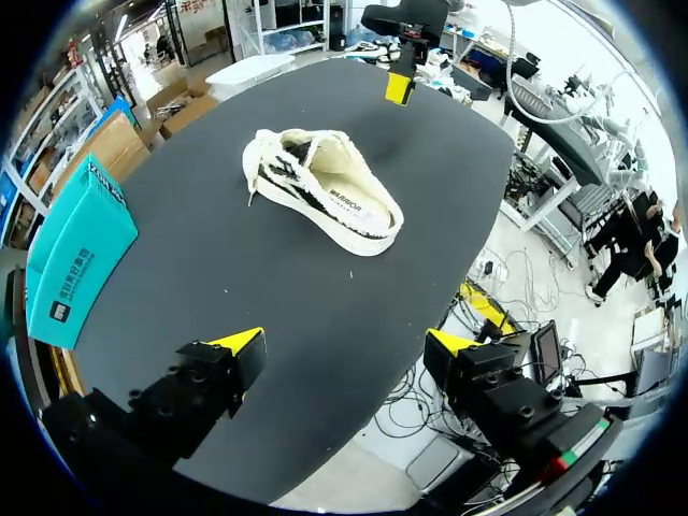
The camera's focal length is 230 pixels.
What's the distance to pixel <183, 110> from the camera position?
1187 millimetres

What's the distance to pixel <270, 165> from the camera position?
267 millimetres

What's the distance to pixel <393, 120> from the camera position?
420 millimetres

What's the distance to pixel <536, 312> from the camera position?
1030 millimetres

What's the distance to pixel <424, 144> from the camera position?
392 millimetres

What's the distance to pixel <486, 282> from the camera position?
1070 millimetres

